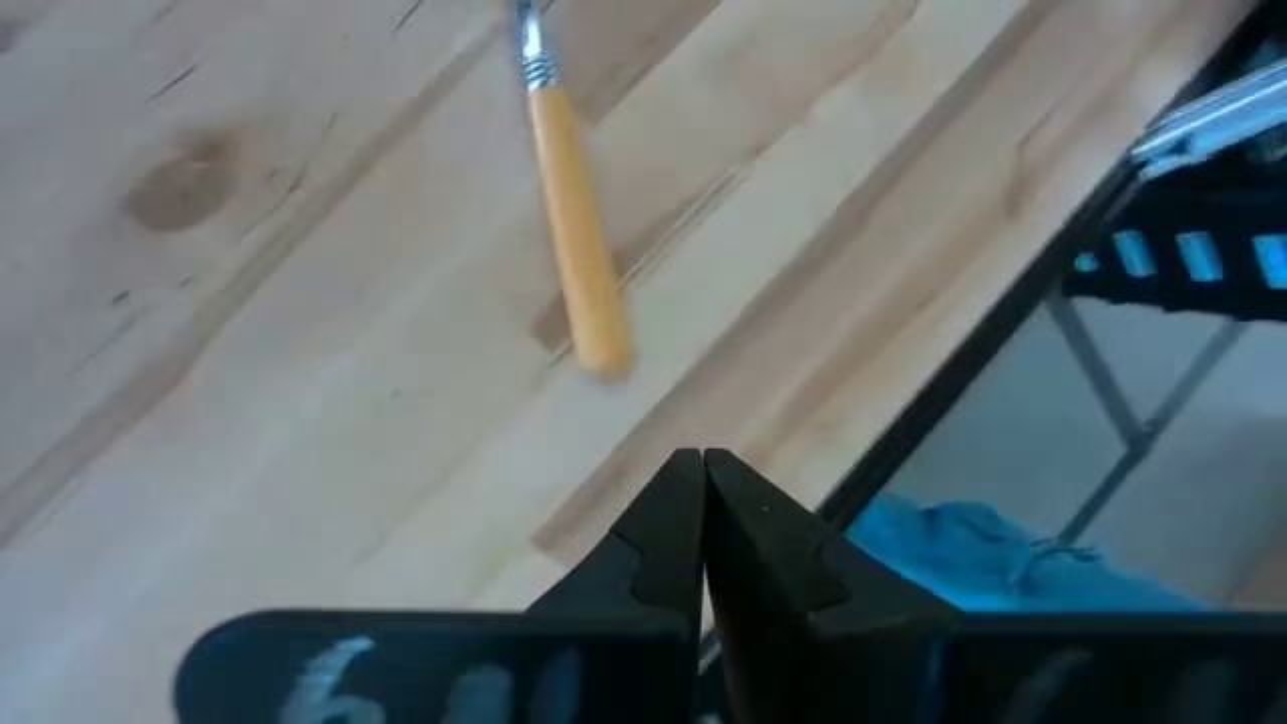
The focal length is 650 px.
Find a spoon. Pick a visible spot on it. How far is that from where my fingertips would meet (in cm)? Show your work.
Where the fingertips would meet: pixel (709, 482), depth ≈ 11.0 cm
Spoon: pixel (570, 222), depth ≈ 22.2 cm
Forward = object depth − fingertip depth = 22.2 − 11.0 = 11.2 cm
Right of the fingertips ≈ -3.7 cm
Down from the fingertips ≈ -6.9 cm
Straight-line distance = √(forward² + right² + down²) = √(11.2² + (-3.7)² + (-6.9)²) = 13.7 cm
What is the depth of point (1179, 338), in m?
1.82
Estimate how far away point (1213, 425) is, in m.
1.97
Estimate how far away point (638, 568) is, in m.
0.07
